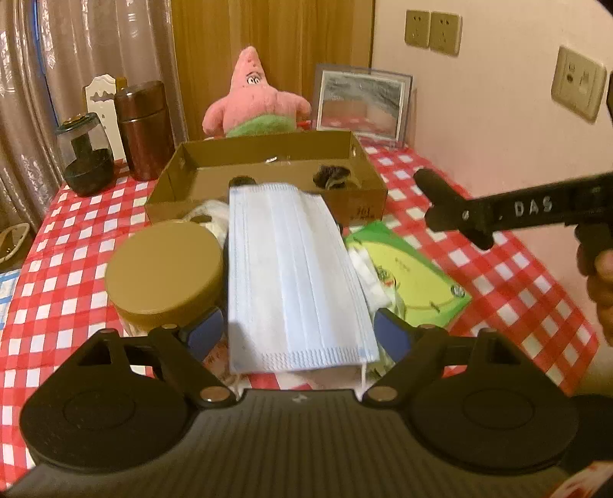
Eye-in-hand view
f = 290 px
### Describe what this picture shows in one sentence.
A black gripper reaches over a table with a red and white checkered cloth, where a white piece of fabric, an open cardboard box, a pink starfish plush toy, a picture frame and other items are gathered.

### What's the additional depth of the point at (456, 95) compared with the point at (539, 274)?
0.12 m

### Judging from the image, how far is the counter at (510, 253) from the point at (168, 83)?
1.53 m

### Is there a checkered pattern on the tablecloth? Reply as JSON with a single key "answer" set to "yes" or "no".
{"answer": "yes"}

### Is the point at (322, 276) set back farther from the camera than the point at (190, 180)?
no

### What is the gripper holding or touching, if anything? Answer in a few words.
a white piece of fabric

### Between the spot at (295, 276) and the counter at (510, 253), what's closest to the camera?
the spot at (295, 276)

